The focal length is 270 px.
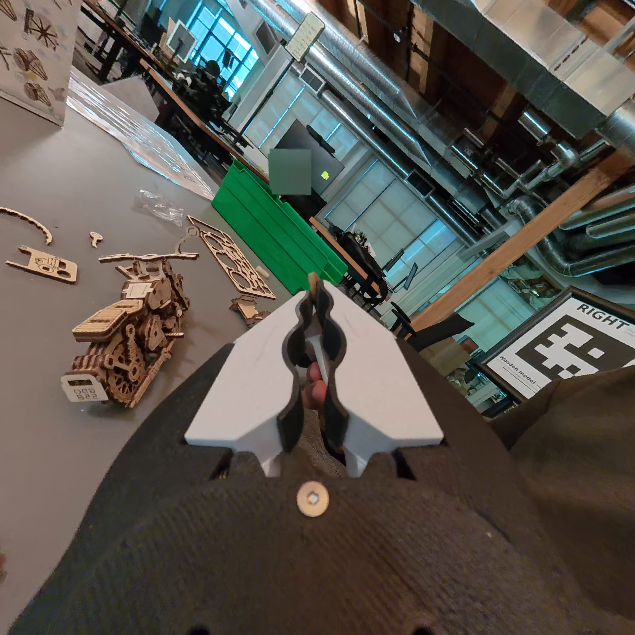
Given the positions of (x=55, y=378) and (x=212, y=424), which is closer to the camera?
(x=212, y=424)

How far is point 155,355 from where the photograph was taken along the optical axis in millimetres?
170

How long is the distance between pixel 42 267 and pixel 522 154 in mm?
4922

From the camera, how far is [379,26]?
4039mm

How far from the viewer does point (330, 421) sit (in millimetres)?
79

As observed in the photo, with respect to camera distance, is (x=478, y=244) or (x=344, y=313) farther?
(x=478, y=244)

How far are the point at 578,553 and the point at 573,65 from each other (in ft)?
9.67

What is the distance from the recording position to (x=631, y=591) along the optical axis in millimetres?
131

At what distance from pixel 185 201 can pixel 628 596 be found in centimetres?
60.8

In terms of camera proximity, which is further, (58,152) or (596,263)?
(596,263)

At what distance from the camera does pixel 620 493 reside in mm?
161

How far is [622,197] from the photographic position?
1.99 m

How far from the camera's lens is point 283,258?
520mm

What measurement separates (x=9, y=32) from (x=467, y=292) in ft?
9.61

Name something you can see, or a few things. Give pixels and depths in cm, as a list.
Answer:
- half-built wooden motorcycle (130, 329): 14.9 cm
- green bin (275, 240): 52.0 cm
- punched-out parts sheet (233, 261): 42.3 cm
- grey table (51, 464): 11.4 cm

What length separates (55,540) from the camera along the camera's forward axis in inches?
3.96

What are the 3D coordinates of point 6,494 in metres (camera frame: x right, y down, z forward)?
(-0.117, 0.066, 0.100)

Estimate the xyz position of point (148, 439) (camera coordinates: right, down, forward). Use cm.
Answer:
(-4.1, 2.9, 6.4)
